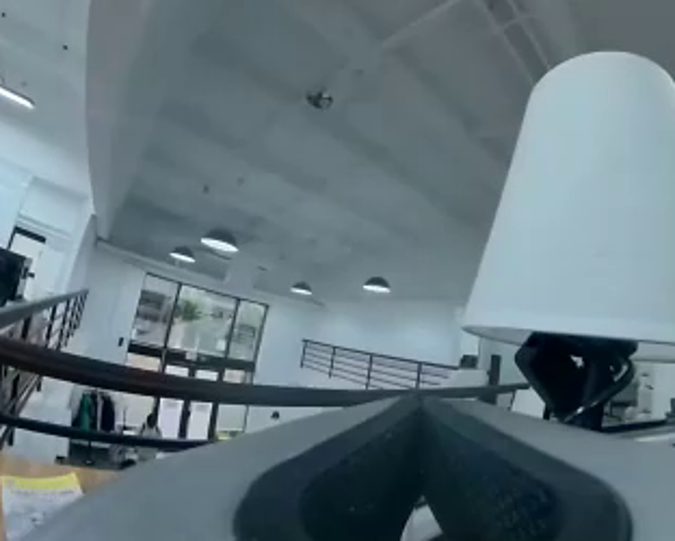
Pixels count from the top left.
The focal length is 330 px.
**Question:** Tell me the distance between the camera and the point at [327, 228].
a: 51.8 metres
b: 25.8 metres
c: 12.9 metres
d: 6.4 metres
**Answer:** d

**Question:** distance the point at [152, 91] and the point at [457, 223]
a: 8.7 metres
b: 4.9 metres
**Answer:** b

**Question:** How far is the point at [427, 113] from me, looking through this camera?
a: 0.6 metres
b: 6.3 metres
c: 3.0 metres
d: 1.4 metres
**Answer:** c

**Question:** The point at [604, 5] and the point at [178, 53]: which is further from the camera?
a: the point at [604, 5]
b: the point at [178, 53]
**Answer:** b

